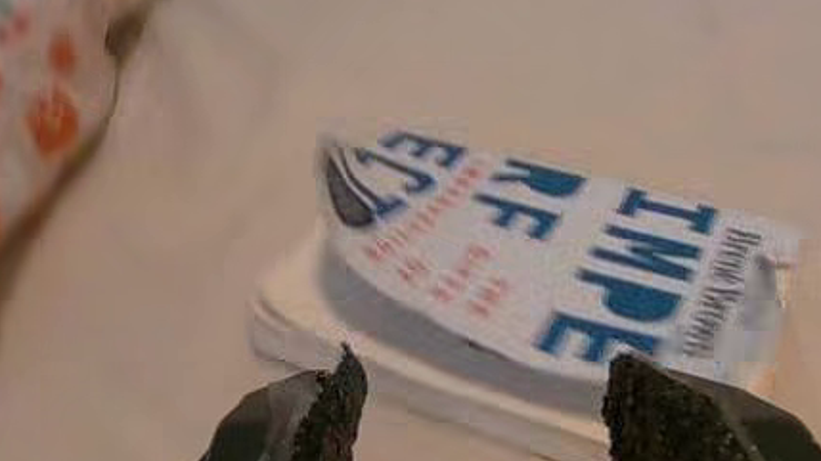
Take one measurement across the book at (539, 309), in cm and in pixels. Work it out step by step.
Real size ≈ 20.4 cm
Edges: (296, 249), (771, 368)
Apparent size = sqrt((771 - 296)^2 + (368 - 249)^2) = 490 px
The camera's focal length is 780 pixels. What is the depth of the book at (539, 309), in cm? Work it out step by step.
Depth = focal length * real size / apparent size = 780 * 20.4 / 490 = 32.5 cm
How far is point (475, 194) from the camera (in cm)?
35.4
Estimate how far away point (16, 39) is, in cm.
39.2
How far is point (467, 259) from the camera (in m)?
0.315
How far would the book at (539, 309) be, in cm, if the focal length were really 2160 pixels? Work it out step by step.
Depth = focal length * real size / apparent size = 2160 * 20.4 / 490 = 89.9 cm
